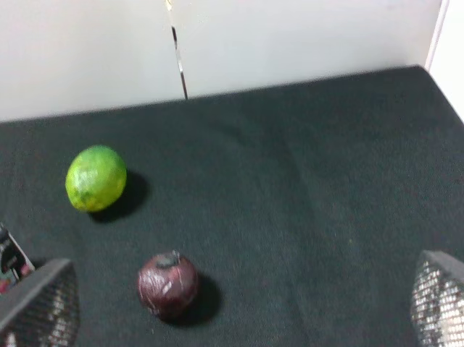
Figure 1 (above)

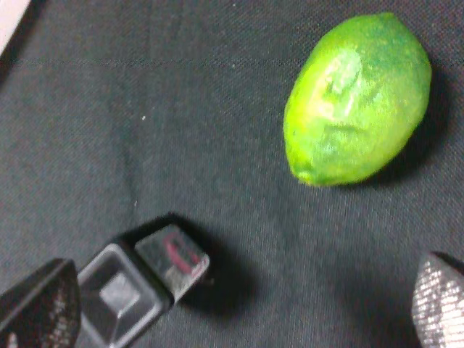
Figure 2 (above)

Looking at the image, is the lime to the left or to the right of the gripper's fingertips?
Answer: right
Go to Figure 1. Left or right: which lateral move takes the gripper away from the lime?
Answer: right
